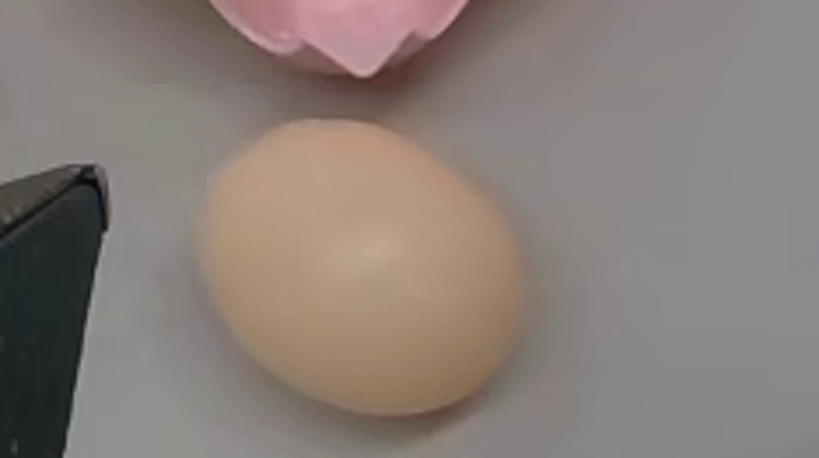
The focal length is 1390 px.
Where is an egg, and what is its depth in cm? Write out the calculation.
Pixel: (365, 270)
Edges: (210, 184), (508, 354)
Span in pixels = √((508 − 210)² + (354 − 184)²) = 343 px
Real span ≈ 4.8 cm
Distance from the camera = focal length × real span ÷ span in pixels = 1390 × 4.8 ÷ 343 = 19.5 cm
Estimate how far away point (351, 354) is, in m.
0.18
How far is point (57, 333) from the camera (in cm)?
9.0
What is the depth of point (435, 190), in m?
0.19
